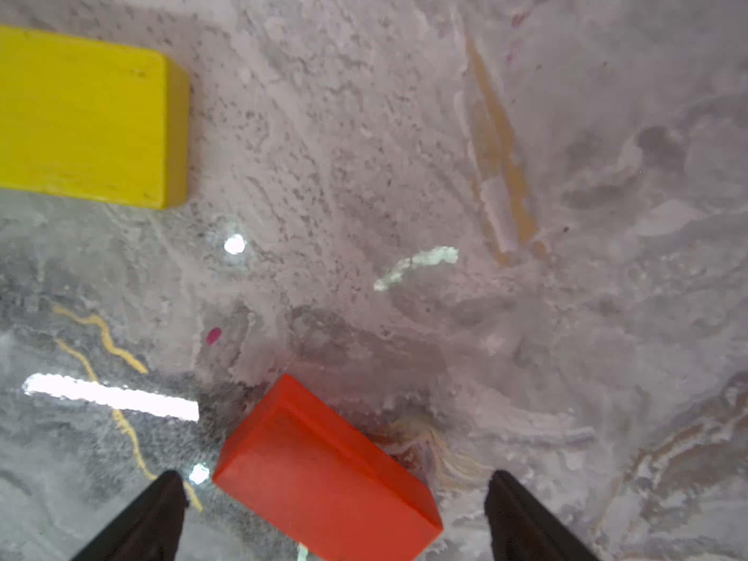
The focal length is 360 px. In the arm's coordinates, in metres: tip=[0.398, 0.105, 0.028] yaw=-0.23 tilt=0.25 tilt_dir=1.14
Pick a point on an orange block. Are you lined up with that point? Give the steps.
Orange block: at (300, 466)
Where the gripper would land: (332, 493)
Gap right in the picture ≈ -0.008 m
Gap up in the picture ≈ 0.008 m
Picture right, in the arm's axes = (cos(yaw), sin(yaw)) = (cos(-0.23), sin(-0.23)) = (0.974, -0.228)
Picture up, in the arm's axes = (-sin(yaw), cos(yaw)) = (0.228, 0.974)
Move = gap right × picture right + gap up × picture up = -0.008 × (0.974, -0.228) + 0.008 × (0.228, 0.974) = (-0.006, 0.010) m
New position = tip + move = (0.398, 0.105) + (-0.006, 0.010) = (0.392, 0.115) m
Distance to move = √((-0.006)² + 0.010²) = 0.012 m
Lined up (within 0.02 m)? 0.012 < 0.02, so yes
